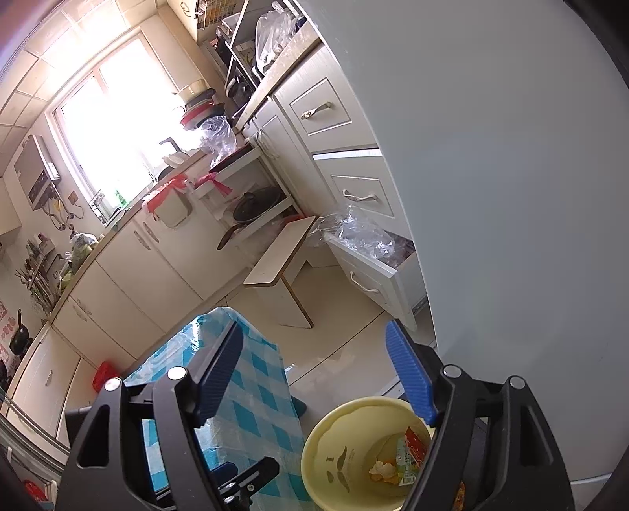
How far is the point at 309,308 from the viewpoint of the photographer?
97.2cm

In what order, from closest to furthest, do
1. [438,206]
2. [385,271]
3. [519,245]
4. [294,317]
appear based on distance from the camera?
1. [519,245]
2. [438,206]
3. [385,271]
4. [294,317]

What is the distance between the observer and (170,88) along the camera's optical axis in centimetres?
120.4

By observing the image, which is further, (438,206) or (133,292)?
(133,292)

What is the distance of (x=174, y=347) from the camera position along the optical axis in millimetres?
410

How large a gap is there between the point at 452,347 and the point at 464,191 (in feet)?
0.787

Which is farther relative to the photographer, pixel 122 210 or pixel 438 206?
pixel 122 210

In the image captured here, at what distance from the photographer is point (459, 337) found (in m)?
0.249

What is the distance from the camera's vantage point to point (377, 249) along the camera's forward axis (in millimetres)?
539

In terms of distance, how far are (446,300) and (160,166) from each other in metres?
1.855

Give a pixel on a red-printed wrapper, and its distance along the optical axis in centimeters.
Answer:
(414, 438), 35.2 centimeters

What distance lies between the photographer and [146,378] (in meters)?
0.378

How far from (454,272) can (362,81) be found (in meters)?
0.171

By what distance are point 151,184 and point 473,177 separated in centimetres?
183.0

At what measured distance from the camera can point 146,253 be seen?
43.16 inches

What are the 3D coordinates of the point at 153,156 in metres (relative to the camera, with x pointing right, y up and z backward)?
(-1.175, 0.781, -1.348)

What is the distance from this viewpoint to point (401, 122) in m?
0.131

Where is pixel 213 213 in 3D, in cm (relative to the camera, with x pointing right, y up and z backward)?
(-46.4, 22.9, -102.9)
